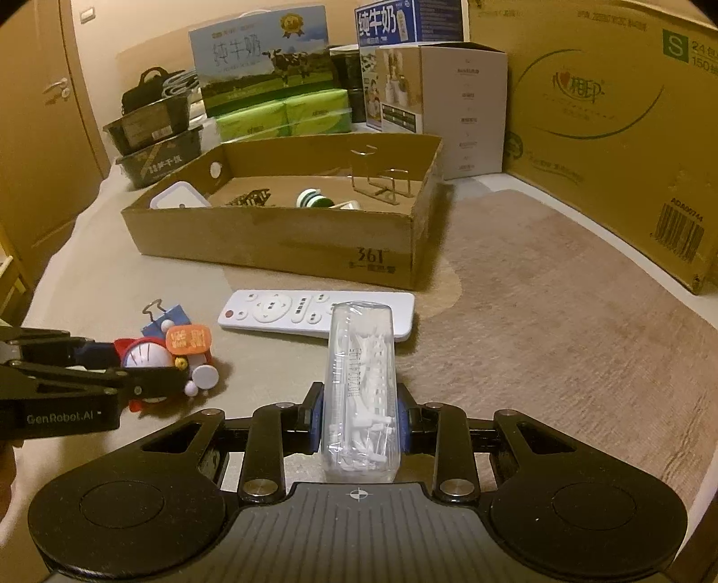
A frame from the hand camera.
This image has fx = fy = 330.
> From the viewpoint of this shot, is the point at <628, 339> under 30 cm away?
yep
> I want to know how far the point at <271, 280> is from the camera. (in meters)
0.286 m
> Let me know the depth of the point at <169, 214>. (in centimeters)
28.3 cm
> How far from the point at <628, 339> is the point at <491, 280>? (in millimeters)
127 mm
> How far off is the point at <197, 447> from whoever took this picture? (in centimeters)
6.7 cm
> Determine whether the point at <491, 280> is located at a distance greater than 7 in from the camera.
yep
